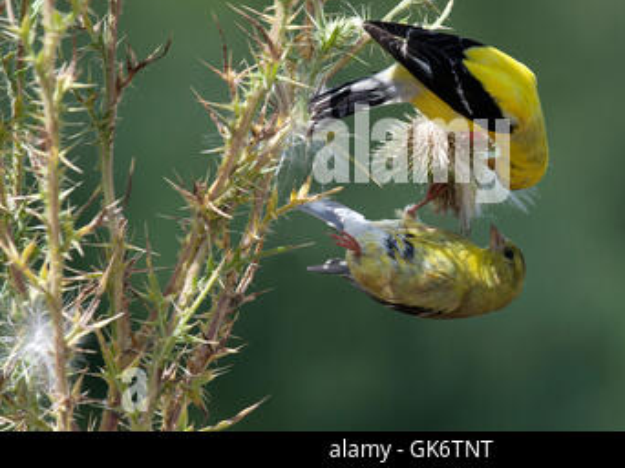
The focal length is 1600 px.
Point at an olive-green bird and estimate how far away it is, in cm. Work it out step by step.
Location: (421, 264)
Edges: (300, 209), (519, 291)
Size in the image = √((519 − 300)² + (291 − 209)²) = 234 px
Actual size ≈ 11.3 cm
Depth = focal length × actual size / size in the image = 1600 × 11.3 / 234 = 77.3 cm
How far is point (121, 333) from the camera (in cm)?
64.6
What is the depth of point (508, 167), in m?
0.80
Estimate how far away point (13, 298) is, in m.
0.66
